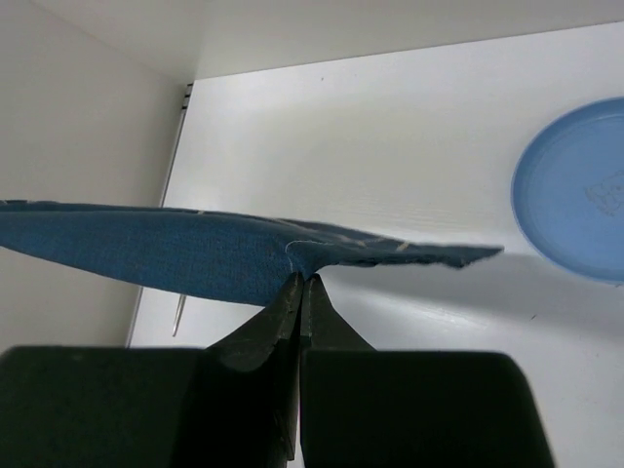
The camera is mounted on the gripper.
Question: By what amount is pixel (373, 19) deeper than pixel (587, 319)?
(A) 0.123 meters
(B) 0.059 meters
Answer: (A) 0.123 meters

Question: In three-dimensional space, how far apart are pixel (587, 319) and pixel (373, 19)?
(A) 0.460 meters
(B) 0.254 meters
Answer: (A) 0.460 meters

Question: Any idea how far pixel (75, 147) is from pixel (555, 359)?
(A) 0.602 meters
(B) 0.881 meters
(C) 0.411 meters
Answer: (B) 0.881 meters

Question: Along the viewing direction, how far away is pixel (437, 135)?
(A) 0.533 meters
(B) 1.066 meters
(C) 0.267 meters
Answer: (A) 0.533 meters

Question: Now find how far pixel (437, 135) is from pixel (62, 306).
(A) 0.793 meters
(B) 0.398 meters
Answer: (A) 0.793 meters

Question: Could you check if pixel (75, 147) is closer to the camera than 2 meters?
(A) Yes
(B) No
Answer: (A) Yes

